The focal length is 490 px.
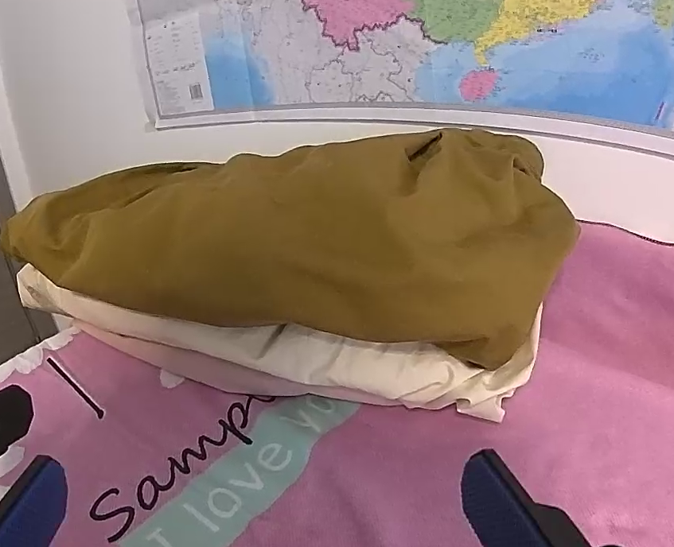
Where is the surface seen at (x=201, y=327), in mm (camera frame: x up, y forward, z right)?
(-35, 315, -89)

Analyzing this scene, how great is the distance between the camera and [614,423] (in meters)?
0.257

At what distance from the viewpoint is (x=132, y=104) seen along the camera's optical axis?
25.87 inches

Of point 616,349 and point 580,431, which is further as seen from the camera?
point 616,349

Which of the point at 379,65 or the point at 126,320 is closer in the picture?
the point at 126,320

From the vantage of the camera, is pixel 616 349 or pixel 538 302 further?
pixel 616 349

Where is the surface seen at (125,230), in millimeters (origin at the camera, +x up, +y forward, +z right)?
(34, 335, -153)

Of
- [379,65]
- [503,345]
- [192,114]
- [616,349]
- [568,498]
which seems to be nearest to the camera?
[568,498]

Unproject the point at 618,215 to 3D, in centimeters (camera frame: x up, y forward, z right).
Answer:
(5.0, 34.1, 22.4)

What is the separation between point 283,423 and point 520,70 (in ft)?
1.073

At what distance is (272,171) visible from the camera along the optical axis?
334 millimetres

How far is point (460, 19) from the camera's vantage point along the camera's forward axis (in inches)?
14.81

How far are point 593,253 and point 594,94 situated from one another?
12.4 centimetres

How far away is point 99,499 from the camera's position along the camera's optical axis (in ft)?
0.776

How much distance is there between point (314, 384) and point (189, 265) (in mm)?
109

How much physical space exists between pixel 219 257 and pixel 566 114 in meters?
0.289

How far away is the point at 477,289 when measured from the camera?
9.98 inches

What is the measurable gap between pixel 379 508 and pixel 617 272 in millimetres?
247

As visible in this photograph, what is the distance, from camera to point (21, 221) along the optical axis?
37.6 centimetres

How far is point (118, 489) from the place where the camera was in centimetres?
24.6

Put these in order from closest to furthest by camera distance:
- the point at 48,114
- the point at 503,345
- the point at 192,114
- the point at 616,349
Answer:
the point at 503,345, the point at 616,349, the point at 192,114, the point at 48,114

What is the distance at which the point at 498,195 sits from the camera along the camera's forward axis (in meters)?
0.291

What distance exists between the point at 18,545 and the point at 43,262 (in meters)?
0.348
